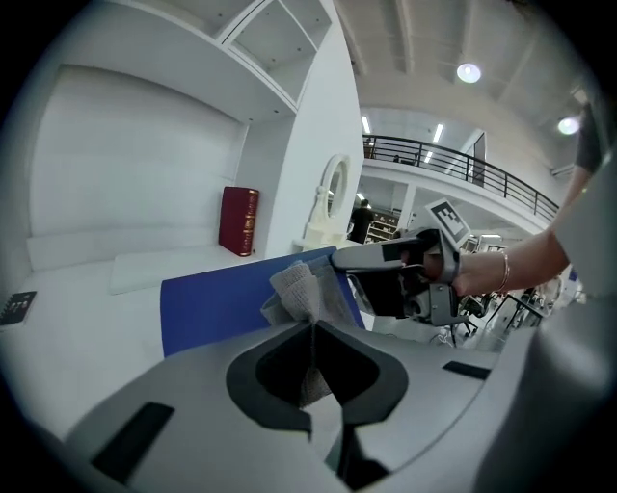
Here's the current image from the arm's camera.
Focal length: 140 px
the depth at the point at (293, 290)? I'd say 113mm.
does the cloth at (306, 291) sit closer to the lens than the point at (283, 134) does yep
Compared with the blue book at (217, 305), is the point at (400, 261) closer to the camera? nope
